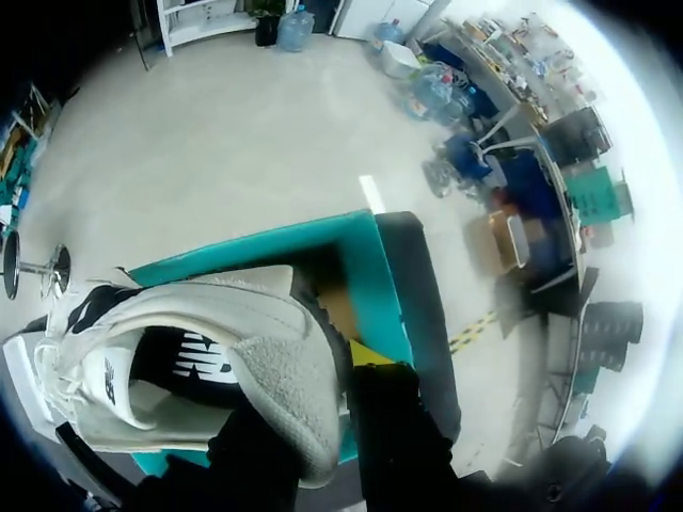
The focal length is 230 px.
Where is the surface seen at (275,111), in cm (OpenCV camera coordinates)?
(-37.5, -94.3, 118.8)

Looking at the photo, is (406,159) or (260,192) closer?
(260,192)

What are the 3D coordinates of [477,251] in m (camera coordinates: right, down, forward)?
(1.124, -0.059, 1.515)

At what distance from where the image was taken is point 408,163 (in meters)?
1.405

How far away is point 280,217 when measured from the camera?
1116 mm

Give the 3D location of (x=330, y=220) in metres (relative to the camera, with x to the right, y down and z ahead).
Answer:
(-0.004, -0.038, 0.221)

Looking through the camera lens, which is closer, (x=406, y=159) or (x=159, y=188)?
(x=159, y=188)

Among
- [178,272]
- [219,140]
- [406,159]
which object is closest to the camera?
[178,272]

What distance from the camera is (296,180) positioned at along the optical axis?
1.163m

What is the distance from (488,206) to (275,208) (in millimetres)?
1737

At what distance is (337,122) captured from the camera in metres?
1.293

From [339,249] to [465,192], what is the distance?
164.7 cm

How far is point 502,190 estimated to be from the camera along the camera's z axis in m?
1.603

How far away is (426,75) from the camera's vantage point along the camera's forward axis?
47.90 inches

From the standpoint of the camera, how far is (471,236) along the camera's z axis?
1508 mm

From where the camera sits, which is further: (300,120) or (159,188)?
(300,120)

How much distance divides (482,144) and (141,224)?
260.1 centimetres

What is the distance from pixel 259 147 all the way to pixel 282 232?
3.813ft

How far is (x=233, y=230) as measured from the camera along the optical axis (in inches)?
40.98

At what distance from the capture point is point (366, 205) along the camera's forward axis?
126.2 cm

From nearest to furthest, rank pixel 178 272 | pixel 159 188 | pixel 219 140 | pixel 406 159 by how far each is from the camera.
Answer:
pixel 178 272
pixel 159 188
pixel 219 140
pixel 406 159

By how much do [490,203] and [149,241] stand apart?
2.514 meters

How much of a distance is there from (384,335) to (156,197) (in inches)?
51.40
